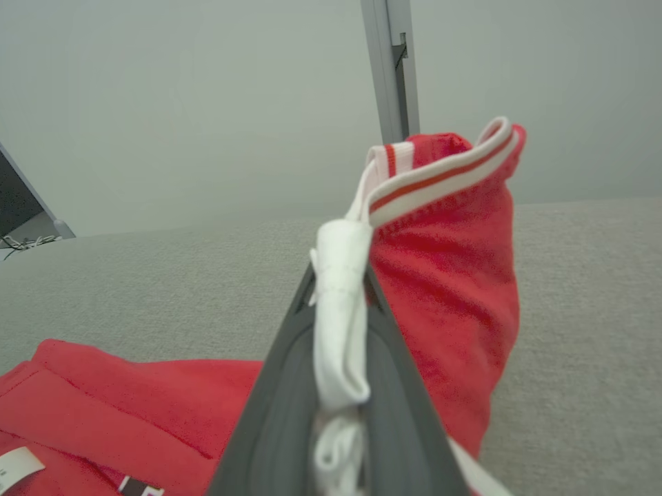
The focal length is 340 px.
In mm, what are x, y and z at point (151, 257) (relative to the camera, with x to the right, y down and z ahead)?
(-202, 10, 387)

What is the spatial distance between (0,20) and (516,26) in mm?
935

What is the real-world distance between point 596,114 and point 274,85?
0.500 metres

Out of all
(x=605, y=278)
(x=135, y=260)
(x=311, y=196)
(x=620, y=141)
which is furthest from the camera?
(x=311, y=196)

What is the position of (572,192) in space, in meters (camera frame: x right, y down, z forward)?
(0.398, -0.092, 0.540)

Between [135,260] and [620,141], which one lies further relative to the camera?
[620,141]

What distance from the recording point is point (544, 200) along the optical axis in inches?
22.15

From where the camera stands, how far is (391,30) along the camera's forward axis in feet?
1.615

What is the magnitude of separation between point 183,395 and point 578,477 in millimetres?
194

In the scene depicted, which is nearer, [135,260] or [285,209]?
[135,260]

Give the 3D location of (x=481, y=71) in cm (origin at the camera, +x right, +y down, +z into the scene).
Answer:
(22.0, -25.9, 48.1)

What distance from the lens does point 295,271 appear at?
0.957ft

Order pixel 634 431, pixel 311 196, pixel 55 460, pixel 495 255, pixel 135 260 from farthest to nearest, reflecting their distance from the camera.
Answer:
pixel 311 196 > pixel 135 260 > pixel 55 460 > pixel 634 431 > pixel 495 255

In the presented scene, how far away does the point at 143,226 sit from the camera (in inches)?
35.24

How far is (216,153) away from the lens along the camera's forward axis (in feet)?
2.270

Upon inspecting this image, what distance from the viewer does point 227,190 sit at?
741 millimetres

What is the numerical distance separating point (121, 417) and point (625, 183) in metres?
0.688

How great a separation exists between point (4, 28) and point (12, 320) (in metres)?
0.683

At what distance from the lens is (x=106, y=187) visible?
2.751 ft

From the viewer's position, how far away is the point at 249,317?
256 mm

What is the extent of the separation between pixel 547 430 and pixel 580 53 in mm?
505

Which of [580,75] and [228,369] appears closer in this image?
[228,369]

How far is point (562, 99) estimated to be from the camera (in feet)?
1.536
